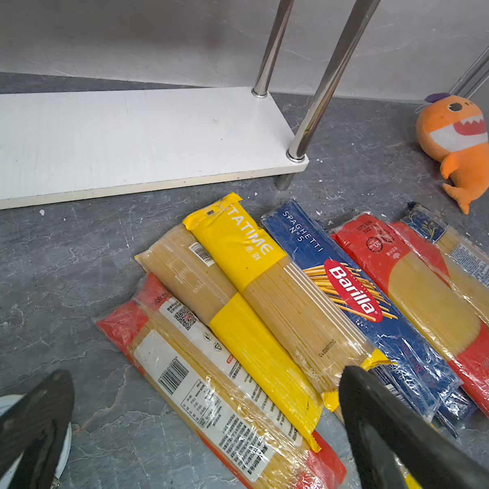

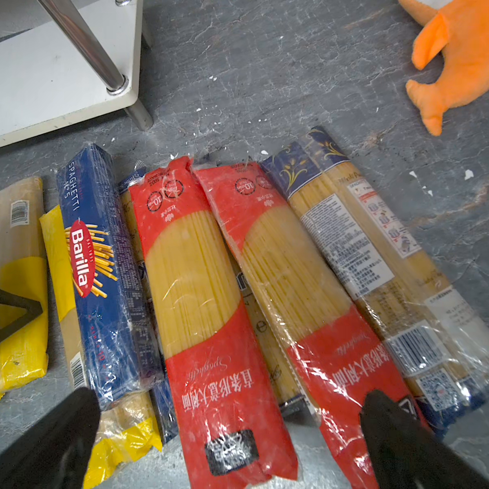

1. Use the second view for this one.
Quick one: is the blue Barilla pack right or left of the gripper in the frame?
Left.
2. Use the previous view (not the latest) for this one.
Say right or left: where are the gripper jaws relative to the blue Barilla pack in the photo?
Left.
